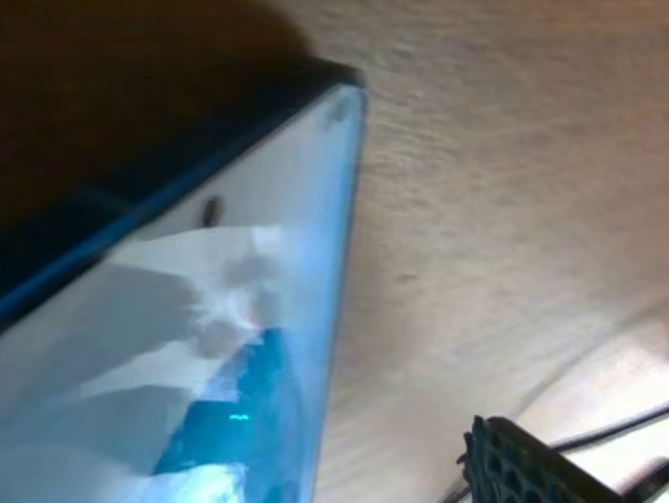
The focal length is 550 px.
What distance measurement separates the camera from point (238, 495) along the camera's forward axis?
4.18 inches

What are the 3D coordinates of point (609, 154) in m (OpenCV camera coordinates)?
(0.069, -0.025, 0.143)

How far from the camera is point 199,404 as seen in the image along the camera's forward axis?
0.294 ft

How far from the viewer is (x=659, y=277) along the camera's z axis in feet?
0.71

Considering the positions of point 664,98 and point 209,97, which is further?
point 664,98

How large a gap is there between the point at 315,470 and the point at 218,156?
0.11m

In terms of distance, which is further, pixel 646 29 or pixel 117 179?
pixel 646 29

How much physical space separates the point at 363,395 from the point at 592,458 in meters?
0.27

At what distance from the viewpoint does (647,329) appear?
250 millimetres

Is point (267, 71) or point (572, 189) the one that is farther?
point (572, 189)

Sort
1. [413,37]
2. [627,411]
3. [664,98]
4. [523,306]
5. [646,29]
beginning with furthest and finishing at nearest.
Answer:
[627,411]
[523,306]
[664,98]
[646,29]
[413,37]

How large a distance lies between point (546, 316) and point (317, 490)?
0.295 feet

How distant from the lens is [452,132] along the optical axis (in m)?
0.10

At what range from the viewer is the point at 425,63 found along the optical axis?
0.09m

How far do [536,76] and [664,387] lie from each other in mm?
304

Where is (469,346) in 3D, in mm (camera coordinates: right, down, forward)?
(39, 27, 161)

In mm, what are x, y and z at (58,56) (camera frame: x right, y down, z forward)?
(-32, -22, 60)

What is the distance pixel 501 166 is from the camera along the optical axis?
12.0cm

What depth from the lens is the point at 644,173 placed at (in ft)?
0.52

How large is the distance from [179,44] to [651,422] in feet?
1.37

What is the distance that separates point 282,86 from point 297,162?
0.036ft

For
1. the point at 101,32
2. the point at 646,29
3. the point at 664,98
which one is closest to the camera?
the point at 101,32

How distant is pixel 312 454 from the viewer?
0.14 meters
